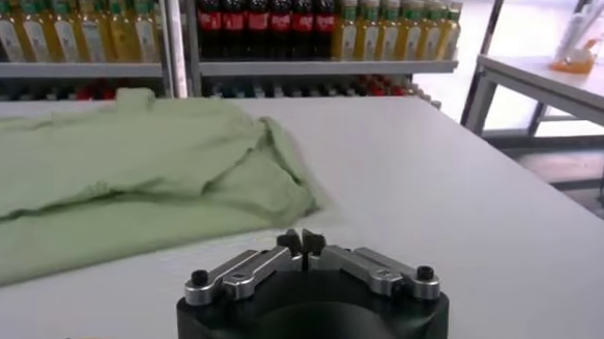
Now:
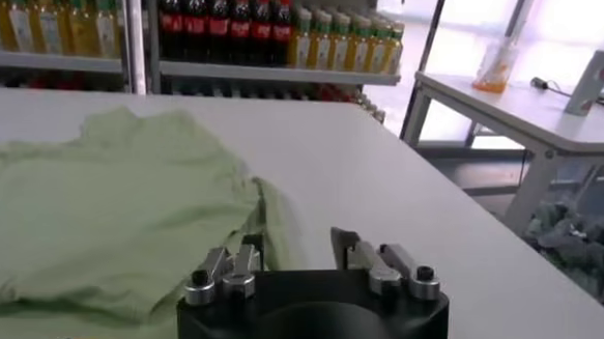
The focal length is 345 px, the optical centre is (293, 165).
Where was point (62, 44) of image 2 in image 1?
[105, 51]
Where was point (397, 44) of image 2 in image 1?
[454, 25]
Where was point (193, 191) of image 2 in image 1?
[241, 216]
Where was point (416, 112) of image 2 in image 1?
[480, 100]
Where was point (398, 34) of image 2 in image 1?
[455, 15]
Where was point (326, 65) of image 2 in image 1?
[375, 55]
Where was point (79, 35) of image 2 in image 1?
[120, 42]
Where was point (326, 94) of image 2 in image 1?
[374, 87]
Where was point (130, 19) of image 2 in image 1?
[169, 22]
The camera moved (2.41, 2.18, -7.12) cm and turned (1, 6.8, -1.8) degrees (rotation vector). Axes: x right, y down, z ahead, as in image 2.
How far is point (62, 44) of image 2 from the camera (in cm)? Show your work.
Same point in image 1: (105, 51)
Lens distortion: small
With the camera's turn undone = (105, 51) rotated by (-1, -6.8, 1.8) degrees = (53, 42)
Disparity in x = 53 - 62 = -9 px, too small to triangulate
Estimated depth ≈ 101.3 cm
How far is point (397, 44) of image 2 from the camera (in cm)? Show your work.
Same point in image 1: (454, 25)
Lens distortion: small
With the camera's turn undone = (454, 25) rotated by (-1, -6.8, 1.8) degrees = (410, 42)
Disparity in x = 410 - 397 = 13 px
Pixels from centre = 410 - 293 = 117 px
Depth = (focal length × move right - pixels from centre × move ahead) / disparity = (345 × 2.41 - 117 × (-7.12)) / 13 = (831.45 - (-833.04)) / 13 = 1664.49 / 13 = 128.0 cm
